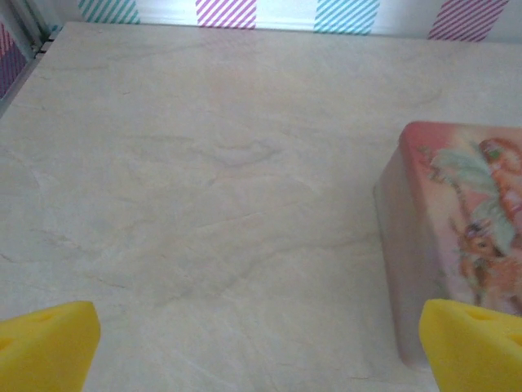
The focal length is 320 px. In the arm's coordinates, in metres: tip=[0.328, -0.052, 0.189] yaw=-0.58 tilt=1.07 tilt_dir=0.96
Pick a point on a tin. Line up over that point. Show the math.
Tin: pixel (456, 254)
Where the gripper would land: (246, 381)
Offset right in the image ≈ 0.128 m
Offset up in the image ≈ 0.059 m
Image right, in the arm's axes = (cos(yaw), sin(yaw)) = (cos(-0.58), sin(-0.58)) = (0.836, -0.548)
Image up, in the arm's axes = (-sin(yaw), cos(yaw)) = (0.548, 0.836)
Move = offset right × image right + offset up × image up = 0.128 × (0.836, -0.548) + 0.059 × (0.548, 0.836) = (0.139, -0.021) m
Target = tip + move = (0.328, -0.052) + (0.139, -0.021) = (0.467, -0.073) m
Length of the move = √(0.139² + (-0.021)²) = 0.141 m
Lined up to begin with (within 0.02 m)? 0.141 ≥ 0.02, so no
